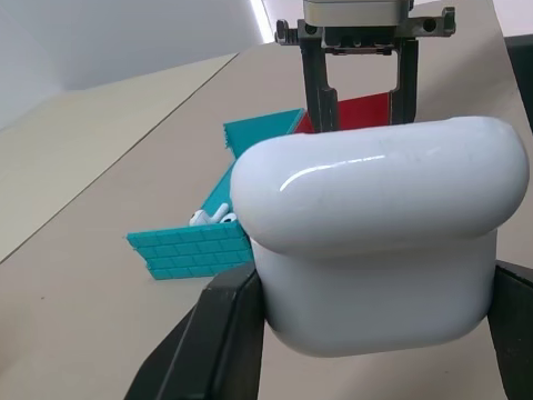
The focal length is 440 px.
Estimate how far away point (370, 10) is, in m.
0.17
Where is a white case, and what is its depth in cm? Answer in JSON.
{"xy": [380, 229], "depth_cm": 7.2}
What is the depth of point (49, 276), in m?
0.28
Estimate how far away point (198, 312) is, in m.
0.07
